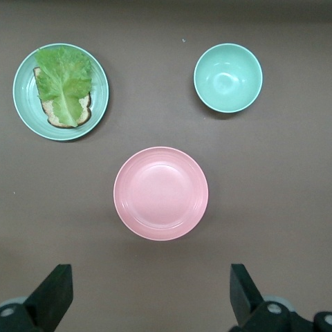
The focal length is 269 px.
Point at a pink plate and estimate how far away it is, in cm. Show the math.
Pixel: (161, 193)
Edges: (113, 194), (208, 194)
Size in the image = 208 − 113 = 95 px
True size ≈ 19.8 cm
Distance = focal length × true size / size in the image = 269 × 19.8 / 95 = 56.1 cm
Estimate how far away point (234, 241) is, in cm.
58.9
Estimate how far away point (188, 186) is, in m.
0.576
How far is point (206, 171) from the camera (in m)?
0.584
